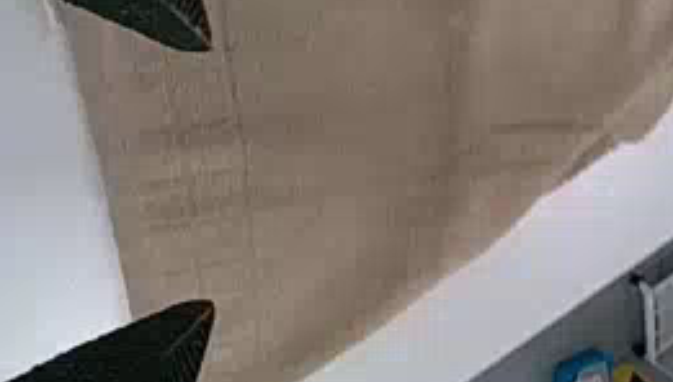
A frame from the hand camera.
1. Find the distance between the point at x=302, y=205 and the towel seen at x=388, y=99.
approx 8.5 centimeters
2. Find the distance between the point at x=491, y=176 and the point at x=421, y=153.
approx 5.0 centimeters
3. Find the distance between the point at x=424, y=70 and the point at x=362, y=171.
approx 7.5 centimeters
